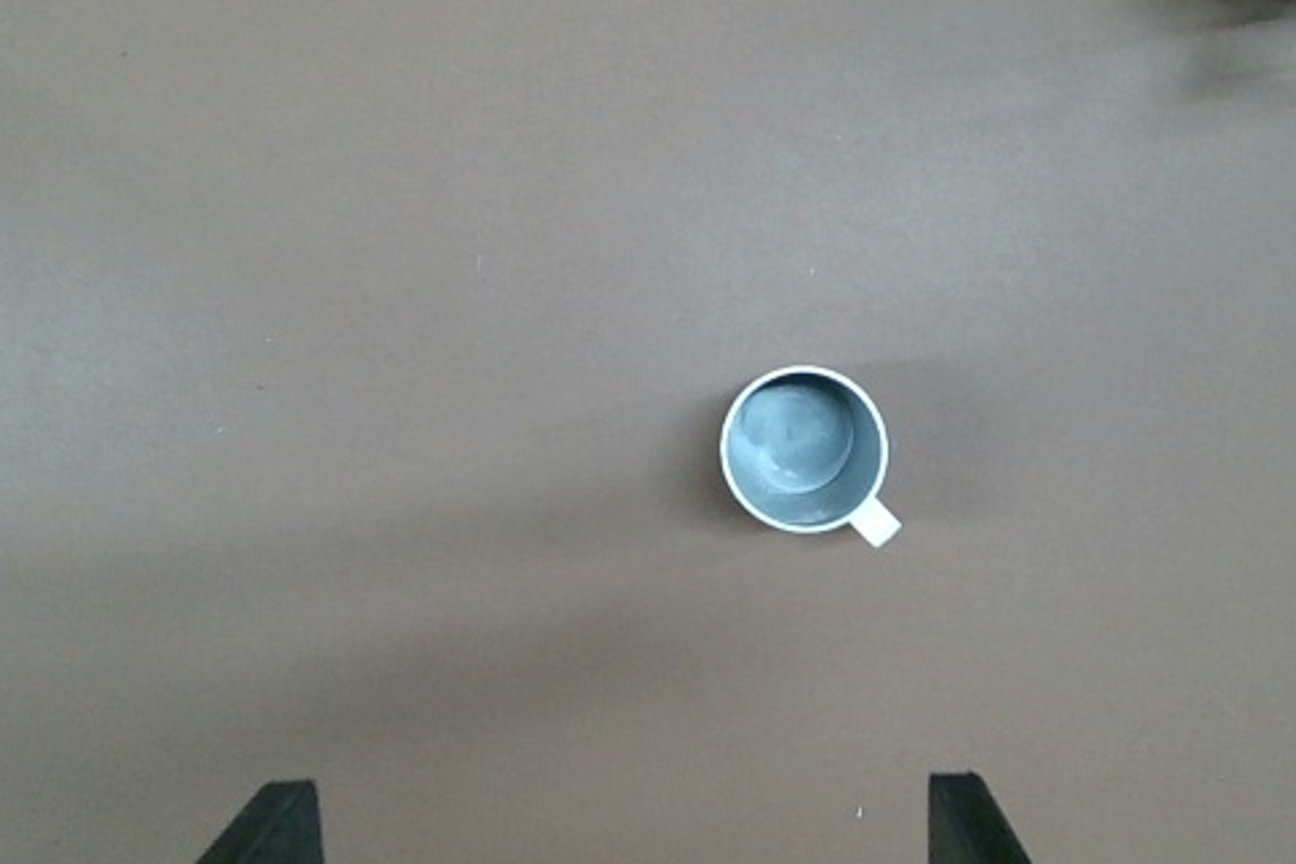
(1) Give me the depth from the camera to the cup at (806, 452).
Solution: Around 23.4 in
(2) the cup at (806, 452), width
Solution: Around 3.6 in
